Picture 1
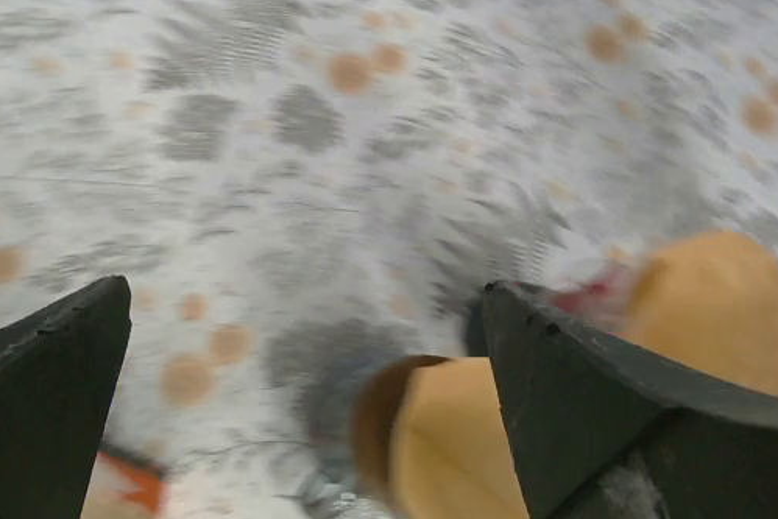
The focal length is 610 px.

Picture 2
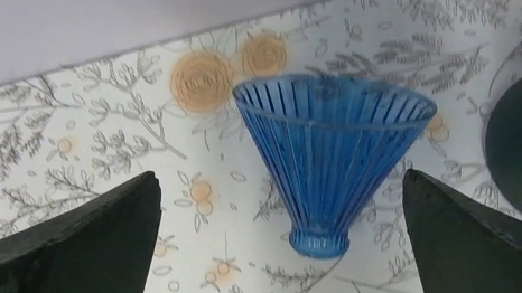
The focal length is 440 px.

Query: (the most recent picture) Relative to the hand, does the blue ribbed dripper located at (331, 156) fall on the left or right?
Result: right
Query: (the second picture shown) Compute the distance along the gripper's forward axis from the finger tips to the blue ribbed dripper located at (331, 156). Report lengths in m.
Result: 0.029
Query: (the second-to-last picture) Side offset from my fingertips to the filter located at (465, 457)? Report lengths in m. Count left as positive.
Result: -0.079
